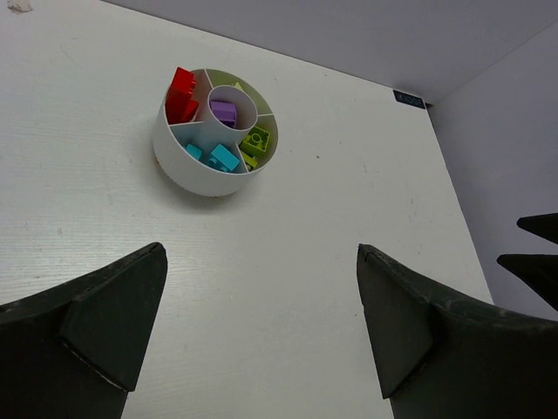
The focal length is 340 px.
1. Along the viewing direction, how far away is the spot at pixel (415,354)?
3.4 inches
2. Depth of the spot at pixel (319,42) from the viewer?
25.3 inches
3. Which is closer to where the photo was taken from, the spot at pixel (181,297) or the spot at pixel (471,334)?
the spot at pixel (471,334)
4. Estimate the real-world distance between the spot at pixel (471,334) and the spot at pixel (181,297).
15.2 inches
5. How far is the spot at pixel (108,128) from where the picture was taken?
17.3 inches
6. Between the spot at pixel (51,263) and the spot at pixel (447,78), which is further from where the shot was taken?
the spot at pixel (447,78)
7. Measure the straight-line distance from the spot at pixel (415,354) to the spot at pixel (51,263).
15.1 inches
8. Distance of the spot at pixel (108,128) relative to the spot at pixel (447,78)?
29.7 inches
